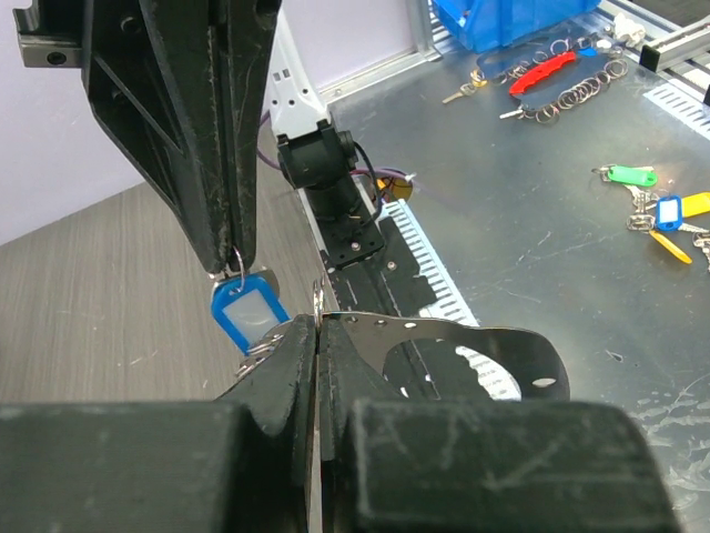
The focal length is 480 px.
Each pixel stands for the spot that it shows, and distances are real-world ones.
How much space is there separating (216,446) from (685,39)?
0.825 meters

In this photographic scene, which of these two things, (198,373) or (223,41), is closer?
(223,41)

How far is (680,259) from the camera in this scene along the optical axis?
48.9 centimetres

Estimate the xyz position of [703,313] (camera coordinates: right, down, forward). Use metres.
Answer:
(0.316, 0.043, 0.454)

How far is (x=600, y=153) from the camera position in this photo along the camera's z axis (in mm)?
601

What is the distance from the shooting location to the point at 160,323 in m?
0.617

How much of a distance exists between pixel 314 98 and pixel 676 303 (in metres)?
0.406

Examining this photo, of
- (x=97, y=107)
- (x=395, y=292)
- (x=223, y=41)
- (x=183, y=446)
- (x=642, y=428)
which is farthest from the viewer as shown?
(x=395, y=292)

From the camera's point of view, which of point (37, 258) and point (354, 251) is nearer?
point (354, 251)

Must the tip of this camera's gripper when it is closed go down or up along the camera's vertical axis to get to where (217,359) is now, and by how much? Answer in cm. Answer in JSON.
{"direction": "down", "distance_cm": 9.1}

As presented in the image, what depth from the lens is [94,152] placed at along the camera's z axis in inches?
31.18

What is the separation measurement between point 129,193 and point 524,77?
0.671m

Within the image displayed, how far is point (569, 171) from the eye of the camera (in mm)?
597

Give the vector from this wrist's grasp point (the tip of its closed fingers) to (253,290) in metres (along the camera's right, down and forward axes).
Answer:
(-0.022, -0.011, 0.011)

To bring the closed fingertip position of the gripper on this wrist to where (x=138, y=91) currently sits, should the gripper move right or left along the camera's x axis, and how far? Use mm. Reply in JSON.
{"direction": "left", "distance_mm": 57}

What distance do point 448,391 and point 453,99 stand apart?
0.468 metres

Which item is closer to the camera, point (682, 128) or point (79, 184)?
point (682, 128)

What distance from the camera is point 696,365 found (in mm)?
429

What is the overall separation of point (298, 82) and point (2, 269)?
0.651 m

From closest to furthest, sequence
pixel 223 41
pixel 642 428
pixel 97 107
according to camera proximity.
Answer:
pixel 223 41, pixel 97 107, pixel 642 428

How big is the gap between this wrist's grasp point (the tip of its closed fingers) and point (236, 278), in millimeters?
32

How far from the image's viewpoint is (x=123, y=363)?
590 mm

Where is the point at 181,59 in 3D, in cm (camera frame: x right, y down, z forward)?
(-4.7, -5.6, 12.6)

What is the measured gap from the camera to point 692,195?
528 mm

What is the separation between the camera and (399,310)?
0.537 metres

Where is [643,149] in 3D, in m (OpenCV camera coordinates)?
(0.341, -0.139, 0.589)

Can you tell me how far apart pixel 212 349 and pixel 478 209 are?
36.6 centimetres
